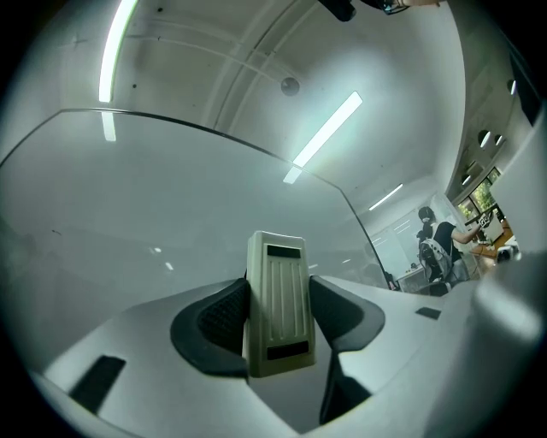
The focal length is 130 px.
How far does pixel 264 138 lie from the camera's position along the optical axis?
7.072ft

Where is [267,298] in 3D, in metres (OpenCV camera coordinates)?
(-0.006, 0.059, 0.084)

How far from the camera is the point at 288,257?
10.3 centimetres

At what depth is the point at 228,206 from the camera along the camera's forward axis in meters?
0.212

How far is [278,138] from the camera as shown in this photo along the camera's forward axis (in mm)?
2220

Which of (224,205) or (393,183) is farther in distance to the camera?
(393,183)

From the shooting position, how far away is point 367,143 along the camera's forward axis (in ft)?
8.185

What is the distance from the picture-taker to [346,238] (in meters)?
0.373

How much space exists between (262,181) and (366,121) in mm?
3263

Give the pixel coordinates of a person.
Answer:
(439, 247)

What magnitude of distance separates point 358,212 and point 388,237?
1.634 metres

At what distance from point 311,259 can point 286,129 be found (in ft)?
8.231

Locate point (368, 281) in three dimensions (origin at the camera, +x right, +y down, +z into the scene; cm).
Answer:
(27.8, 19.2, 31.0)

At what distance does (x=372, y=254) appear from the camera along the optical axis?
0.420m

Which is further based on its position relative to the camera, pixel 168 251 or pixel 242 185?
pixel 242 185

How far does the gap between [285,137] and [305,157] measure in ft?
2.758

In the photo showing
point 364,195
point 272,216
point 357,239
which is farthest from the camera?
point 364,195

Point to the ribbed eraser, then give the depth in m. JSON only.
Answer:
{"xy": [277, 282], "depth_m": 0.093}

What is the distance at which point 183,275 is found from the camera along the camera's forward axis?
0.401ft
